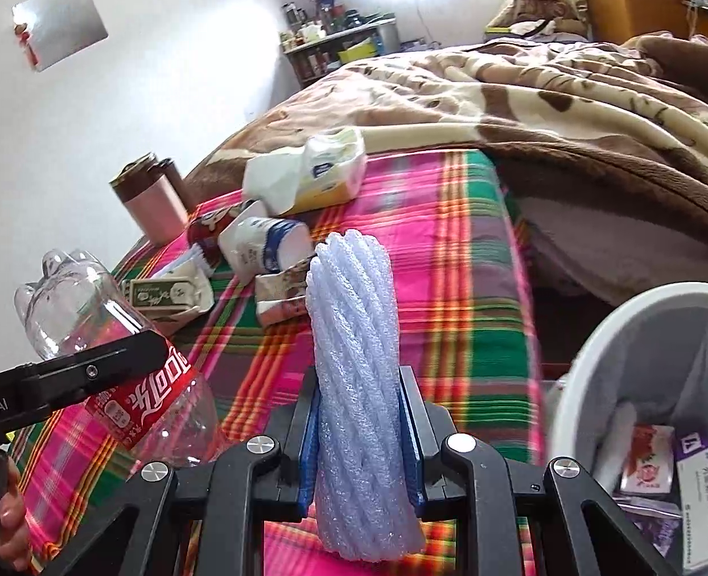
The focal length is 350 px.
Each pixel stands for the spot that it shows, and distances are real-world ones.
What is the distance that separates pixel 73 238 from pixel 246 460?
139.6 cm

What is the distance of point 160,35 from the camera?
116.9cm

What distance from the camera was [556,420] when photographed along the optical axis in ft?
0.489

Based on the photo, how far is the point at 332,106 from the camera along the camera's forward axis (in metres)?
0.900

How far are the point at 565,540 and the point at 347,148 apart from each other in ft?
1.250

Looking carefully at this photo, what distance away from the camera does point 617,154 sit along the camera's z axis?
33.8 centimetres

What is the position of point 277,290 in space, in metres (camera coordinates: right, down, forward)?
(-0.058, 0.002, 0.263)

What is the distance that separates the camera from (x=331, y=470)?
0.084 meters

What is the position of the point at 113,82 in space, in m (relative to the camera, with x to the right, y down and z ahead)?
(-1.011, -0.871, 1.028)

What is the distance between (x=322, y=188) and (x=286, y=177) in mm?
46

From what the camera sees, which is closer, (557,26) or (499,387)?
(499,387)

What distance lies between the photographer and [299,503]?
6.3 cm

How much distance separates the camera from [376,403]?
9.0cm

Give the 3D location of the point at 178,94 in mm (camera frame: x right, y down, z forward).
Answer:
(-845, -937, 1354)

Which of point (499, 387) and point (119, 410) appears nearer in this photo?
point (119, 410)

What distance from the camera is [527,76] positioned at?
24.54 inches

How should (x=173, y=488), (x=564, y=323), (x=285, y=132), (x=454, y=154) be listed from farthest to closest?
(x=285, y=132), (x=564, y=323), (x=454, y=154), (x=173, y=488)

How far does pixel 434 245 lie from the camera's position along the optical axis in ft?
0.907

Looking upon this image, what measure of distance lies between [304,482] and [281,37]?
2662 millimetres

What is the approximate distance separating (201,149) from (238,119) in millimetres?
342

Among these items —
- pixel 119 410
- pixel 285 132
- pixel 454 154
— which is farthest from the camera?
pixel 285 132

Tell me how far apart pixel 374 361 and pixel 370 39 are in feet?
7.851

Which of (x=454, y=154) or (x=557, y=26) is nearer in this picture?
(x=454, y=154)
